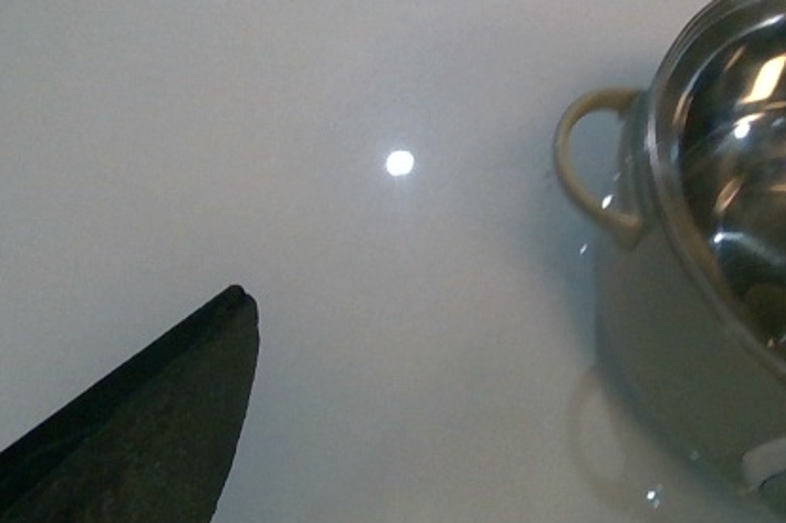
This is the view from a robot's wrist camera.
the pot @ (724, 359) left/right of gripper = Right
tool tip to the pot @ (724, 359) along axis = 127 mm
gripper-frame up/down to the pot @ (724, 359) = Down by 133 mm
